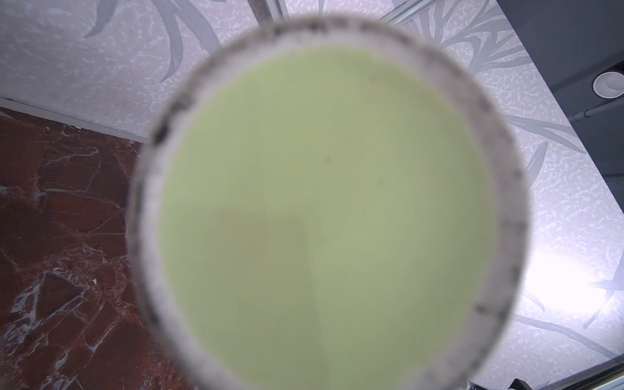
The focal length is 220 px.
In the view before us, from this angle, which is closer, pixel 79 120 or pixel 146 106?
pixel 79 120

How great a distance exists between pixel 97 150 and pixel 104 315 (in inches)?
10.16

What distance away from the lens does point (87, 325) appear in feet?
0.852

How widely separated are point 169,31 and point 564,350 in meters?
1.119

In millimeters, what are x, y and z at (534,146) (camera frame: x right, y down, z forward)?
(596, -119, 582)

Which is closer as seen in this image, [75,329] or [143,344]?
[75,329]

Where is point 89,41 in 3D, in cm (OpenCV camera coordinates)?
(-31.0, -20.0, 30.6)

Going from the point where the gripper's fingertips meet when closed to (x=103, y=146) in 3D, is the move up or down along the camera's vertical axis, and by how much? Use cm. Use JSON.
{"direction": "up", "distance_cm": 13.1}

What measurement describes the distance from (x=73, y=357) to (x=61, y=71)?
36.0 cm

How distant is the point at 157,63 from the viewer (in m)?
0.387

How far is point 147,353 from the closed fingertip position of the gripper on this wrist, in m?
0.343

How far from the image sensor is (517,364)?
0.590 metres

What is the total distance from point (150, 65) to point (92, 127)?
0.156 m

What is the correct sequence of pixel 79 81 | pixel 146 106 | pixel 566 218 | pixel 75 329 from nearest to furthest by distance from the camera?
pixel 75 329
pixel 79 81
pixel 146 106
pixel 566 218

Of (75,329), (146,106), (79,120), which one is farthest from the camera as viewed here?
(146,106)

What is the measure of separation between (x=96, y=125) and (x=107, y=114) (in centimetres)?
2.7

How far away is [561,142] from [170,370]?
0.971 meters

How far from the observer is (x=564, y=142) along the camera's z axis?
0.573 meters

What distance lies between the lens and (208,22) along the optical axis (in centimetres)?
37.3

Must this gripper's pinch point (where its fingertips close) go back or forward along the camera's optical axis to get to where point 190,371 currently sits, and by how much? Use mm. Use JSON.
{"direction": "back", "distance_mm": 30}

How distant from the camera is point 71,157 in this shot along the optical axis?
331mm

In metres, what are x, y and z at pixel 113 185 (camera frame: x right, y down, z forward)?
(-0.336, -0.014, 0.372)

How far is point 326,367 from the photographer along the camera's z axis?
62 mm

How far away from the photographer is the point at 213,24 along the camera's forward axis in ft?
1.249

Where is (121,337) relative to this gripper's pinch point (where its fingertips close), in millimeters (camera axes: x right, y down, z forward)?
(-245, 123, 190)

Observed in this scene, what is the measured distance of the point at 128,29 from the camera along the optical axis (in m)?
0.319
